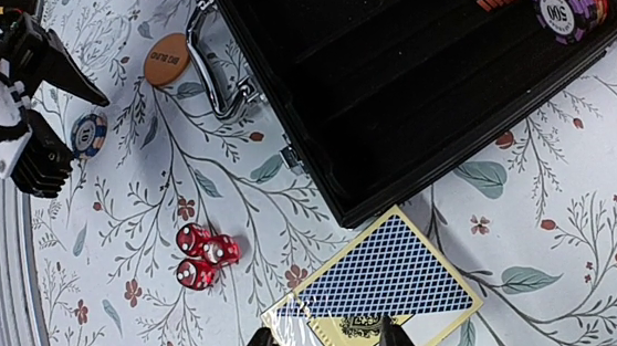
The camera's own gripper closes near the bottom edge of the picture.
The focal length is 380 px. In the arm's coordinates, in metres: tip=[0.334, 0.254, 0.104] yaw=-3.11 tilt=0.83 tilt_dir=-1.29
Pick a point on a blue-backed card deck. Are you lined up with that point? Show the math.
Blue-backed card deck: pixel (391, 273)
Going straight down, the gripper lands at: (371, 316)
Gap right in the image ≈ 0.010 m
Gap up in the image ≈ 0.021 m
Image right, in the arm's axes = (cos(yaw), sin(yaw)) = (cos(-3.11), sin(-3.11)) = (-1.000, -0.032)
Image up, in the arm's axes = (-sin(yaw), cos(yaw)) = (0.032, -1.000)
Move = gap right × image right + gap up × image up = 0.010 × (-1.000, -0.032) + 0.021 × (0.032, -1.000) = (-0.009, -0.021) m
Goal = tip + move = (0.334, 0.254) + (-0.009, -0.021) = (0.325, 0.233) m
Distance to move = √((-0.009)² + (-0.021)²) = 0.023 m
Lined up (within 0.02 m)? 0.023 ≥ 0.02, so no
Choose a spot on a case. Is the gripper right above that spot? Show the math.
Case: pixel (389, 76)
Going straight down, the gripper lands at: (371, 316)
Gap right in the image ≈ 0.017 m
Gap up in the image ≈ 0.120 m
Image right, in the arm's axes = (cos(yaw), sin(yaw)) = (cos(-3.11), sin(-3.11)) = (-1.000, -0.032)
Image up, in the arm's axes = (-sin(yaw), cos(yaw)) = (0.032, -1.000)
Move = gap right × image right + gap up × image up = 0.017 × (-1.000, -0.032) + 0.120 × (0.032, -1.000) = (-0.013, -0.121) m
Goal = tip + move = (0.334, 0.254) + (-0.013, -0.121) = (0.321, 0.133) m
Distance to move = √((-0.013)² + (-0.121)²) = 0.122 m
Lined up (within 0.02 m)? 0.122 ≥ 0.02, so no
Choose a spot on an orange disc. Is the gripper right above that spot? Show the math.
Orange disc: pixel (168, 58)
Going straight down, the gripper lands at: (371, 316)
Gap right in the image ≈ -0.152 m
Gap up in the image ≈ 0.186 m
Image right, in the arm's axes = (cos(yaw), sin(yaw)) = (cos(-3.11), sin(-3.11)) = (-1.000, -0.032)
Image up, in the arm's axes = (-sin(yaw), cos(yaw)) = (0.032, -1.000)
Move = gap right × image right + gap up × image up = -0.152 × (-1.000, -0.032) + 0.186 × (0.032, -1.000) = (0.158, -0.181) m
Goal = tip + move = (0.334, 0.254) + (0.158, -0.181) = (0.492, 0.073) m
Distance to move = √(0.158² + (-0.181)²) = 0.240 m
Lined up (within 0.02 m)? 0.240 ≥ 0.02, so no
